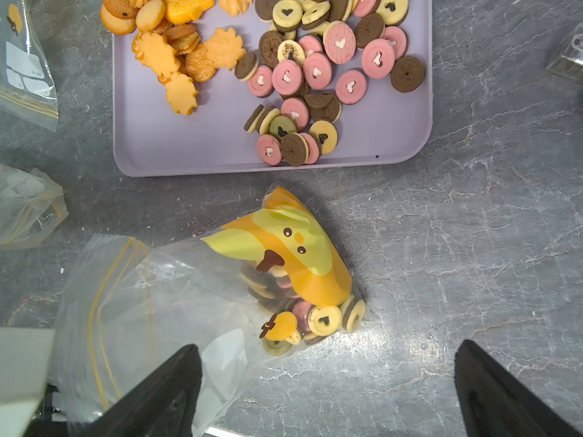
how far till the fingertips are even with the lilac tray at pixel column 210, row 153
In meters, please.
About 0.243 m.
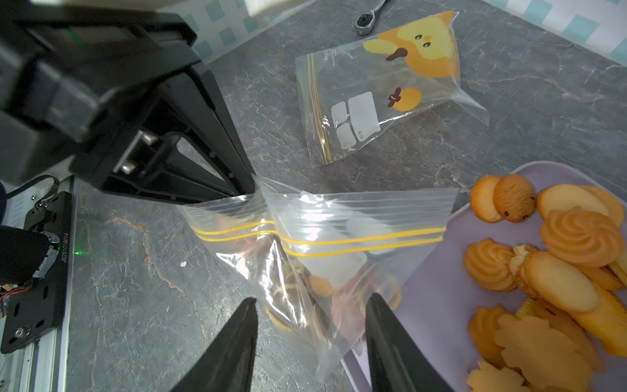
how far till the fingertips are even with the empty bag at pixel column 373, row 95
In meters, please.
About 0.216 m.
